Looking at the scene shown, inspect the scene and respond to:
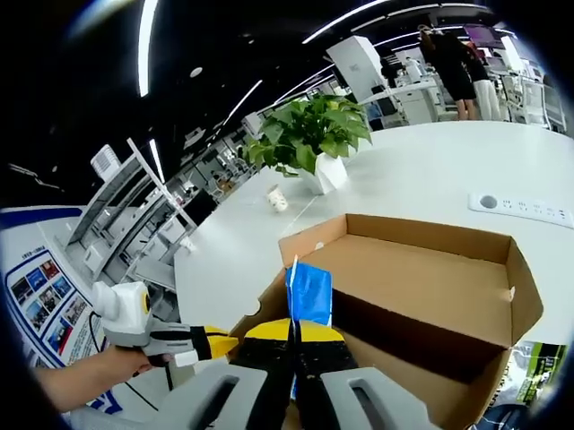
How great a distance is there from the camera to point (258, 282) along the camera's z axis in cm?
43.5

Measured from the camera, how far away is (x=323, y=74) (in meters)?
4.53

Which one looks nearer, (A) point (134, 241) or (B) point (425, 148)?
(B) point (425, 148)

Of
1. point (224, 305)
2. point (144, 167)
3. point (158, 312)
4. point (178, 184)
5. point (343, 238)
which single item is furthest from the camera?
point (178, 184)

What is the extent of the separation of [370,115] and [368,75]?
1719 millimetres

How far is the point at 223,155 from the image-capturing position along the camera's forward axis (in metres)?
5.65

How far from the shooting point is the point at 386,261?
233 millimetres

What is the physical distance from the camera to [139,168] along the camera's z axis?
1.76 m

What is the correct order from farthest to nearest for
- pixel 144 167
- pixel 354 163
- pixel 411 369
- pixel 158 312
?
pixel 158 312 → pixel 144 167 → pixel 354 163 → pixel 411 369

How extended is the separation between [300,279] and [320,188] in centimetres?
48.5

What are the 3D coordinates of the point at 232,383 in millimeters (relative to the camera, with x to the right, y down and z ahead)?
(-23, 58, 52)

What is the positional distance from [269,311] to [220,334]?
81 millimetres

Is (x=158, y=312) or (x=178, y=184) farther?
(x=178, y=184)

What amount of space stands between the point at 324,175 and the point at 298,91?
640.8cm

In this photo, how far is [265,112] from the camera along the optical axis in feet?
17.95

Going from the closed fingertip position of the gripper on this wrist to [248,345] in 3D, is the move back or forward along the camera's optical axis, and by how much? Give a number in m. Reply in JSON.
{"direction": "back", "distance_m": 0.051}

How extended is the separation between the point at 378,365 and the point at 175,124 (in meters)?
5.23

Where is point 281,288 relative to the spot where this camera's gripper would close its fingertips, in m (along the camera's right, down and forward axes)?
(-0.030, 0.030, 0.140)

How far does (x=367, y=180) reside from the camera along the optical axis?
0.51 m

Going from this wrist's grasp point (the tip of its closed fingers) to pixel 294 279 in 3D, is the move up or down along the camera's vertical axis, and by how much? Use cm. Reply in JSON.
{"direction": "up", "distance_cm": 2.1}

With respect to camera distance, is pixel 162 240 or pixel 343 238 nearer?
pixel 343 238

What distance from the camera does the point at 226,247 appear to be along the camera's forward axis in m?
0.71

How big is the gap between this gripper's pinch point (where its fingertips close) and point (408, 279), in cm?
13.1

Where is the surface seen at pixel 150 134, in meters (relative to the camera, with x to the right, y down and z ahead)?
(-2.948, -1.973, 2.677)

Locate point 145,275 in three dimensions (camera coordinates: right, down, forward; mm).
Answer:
(-727, 220, 703)

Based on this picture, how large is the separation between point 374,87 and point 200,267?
5.38 m

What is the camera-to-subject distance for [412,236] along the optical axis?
0.25 metres
